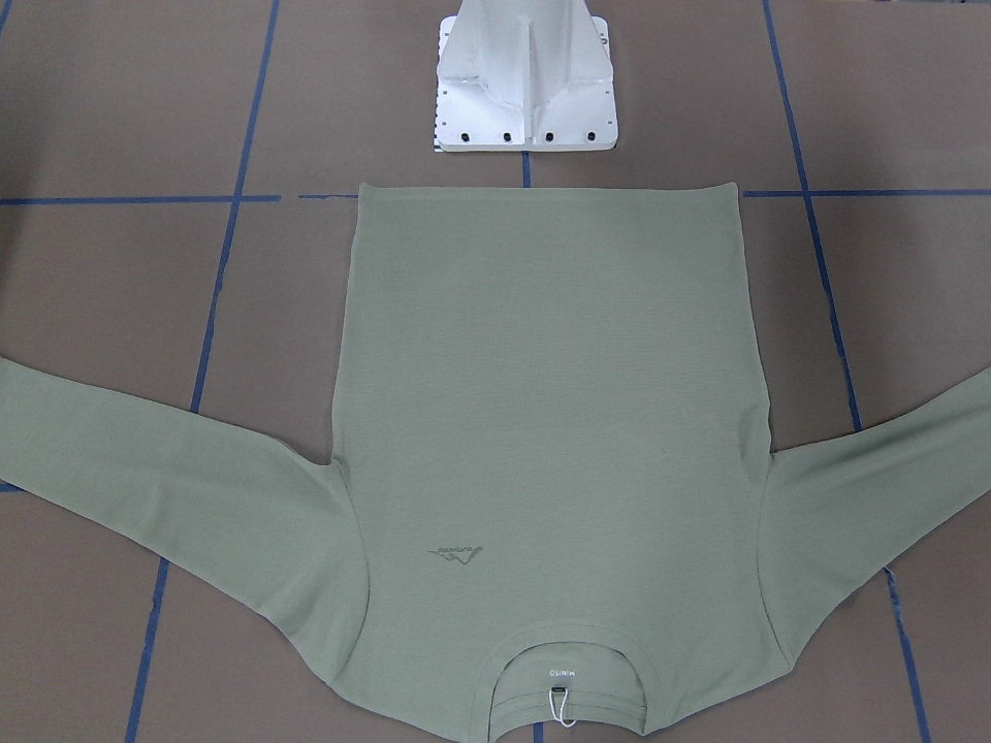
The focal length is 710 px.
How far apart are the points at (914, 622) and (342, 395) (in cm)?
70.2
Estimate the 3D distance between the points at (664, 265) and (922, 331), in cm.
35.0
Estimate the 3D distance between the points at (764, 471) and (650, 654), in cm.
24.5
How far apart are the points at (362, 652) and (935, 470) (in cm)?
68.5
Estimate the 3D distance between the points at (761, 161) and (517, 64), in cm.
37.6
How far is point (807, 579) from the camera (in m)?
0.79
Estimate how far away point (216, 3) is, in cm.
112.6
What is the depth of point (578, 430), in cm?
84.6
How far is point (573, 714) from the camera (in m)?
0.72
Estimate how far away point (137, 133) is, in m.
1.02
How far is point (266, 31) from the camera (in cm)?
111.2
